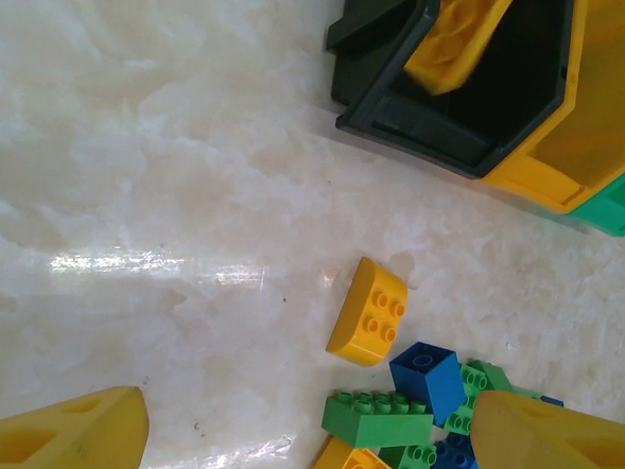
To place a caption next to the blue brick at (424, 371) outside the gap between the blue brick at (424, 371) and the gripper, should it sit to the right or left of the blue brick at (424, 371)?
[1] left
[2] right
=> 2
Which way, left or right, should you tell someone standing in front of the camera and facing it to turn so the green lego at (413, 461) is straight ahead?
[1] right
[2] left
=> 2
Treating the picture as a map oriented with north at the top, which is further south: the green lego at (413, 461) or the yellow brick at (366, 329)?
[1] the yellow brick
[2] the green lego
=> 2
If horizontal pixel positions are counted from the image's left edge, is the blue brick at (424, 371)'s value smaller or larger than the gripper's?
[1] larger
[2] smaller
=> 1
